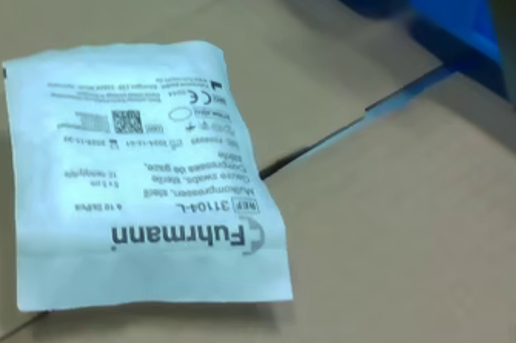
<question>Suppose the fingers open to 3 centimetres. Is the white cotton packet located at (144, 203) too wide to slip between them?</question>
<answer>yes</answer>
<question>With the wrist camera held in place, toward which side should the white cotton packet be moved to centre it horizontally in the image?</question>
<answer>right</answer>
